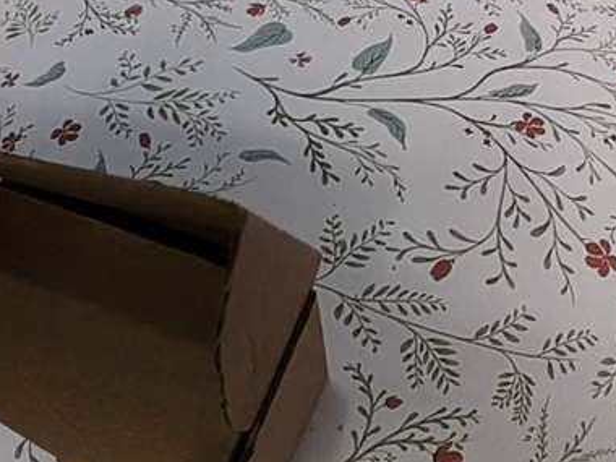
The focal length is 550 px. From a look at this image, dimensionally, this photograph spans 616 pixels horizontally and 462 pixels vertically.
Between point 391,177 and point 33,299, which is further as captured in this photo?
point 391,177

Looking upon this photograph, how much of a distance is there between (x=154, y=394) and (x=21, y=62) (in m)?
0.28

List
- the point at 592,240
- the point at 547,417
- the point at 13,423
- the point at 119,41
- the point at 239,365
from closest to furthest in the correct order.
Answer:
the point at 239,365 < the point at 13,423 < the point at 547,417 < the point at 592,240 < the point at 119,41

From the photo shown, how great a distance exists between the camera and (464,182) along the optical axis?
0.830ft

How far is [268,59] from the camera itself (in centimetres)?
28.9

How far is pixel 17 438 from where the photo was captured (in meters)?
0.21

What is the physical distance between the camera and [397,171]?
257 mm

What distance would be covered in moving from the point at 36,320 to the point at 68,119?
0.612ft

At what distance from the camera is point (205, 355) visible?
0.12 m

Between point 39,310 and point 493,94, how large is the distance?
0.24 metres

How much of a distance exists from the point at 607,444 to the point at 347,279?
0.445 ft

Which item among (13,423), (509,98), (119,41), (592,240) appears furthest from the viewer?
(119,41)

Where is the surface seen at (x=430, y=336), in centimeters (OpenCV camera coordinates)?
(5.1, 4.3, 22.4)

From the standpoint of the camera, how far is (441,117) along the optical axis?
0.27m

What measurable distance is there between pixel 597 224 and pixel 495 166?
0.06 metres

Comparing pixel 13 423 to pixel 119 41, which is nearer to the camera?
pixel 13 423

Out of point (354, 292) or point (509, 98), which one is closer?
point (354, 292)

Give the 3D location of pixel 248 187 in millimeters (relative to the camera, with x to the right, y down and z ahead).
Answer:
(-28, -20, 257)

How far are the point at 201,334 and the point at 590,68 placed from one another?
270 millimetres

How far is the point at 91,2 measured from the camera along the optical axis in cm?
32.1

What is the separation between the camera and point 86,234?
13.5cm

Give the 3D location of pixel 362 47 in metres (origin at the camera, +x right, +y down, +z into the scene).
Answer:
(0.031, -0.099, 0.290)

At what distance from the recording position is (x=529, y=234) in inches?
9.48
